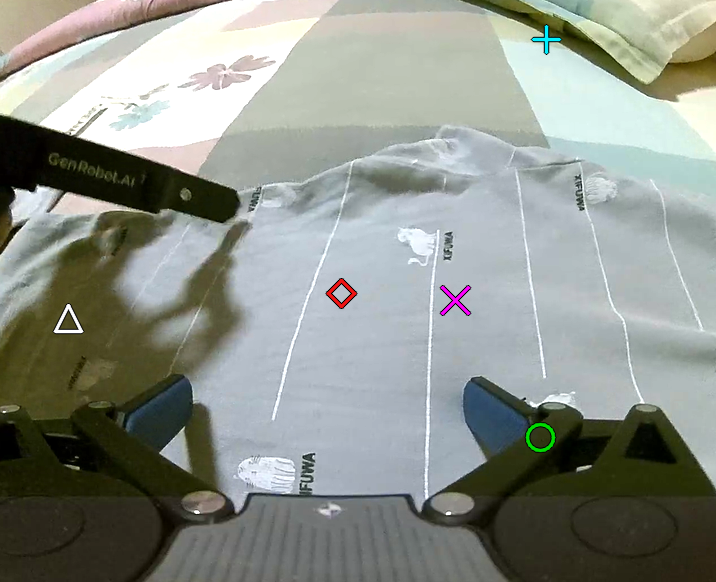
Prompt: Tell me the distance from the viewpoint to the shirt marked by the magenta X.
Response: 17.8 cm.

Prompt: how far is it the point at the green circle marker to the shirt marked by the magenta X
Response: 10.4 cm.

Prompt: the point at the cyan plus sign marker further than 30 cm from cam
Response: Yes.

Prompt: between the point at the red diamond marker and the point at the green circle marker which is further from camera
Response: The point at the red diamond marker.

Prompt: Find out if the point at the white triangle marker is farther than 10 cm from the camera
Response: Yes.

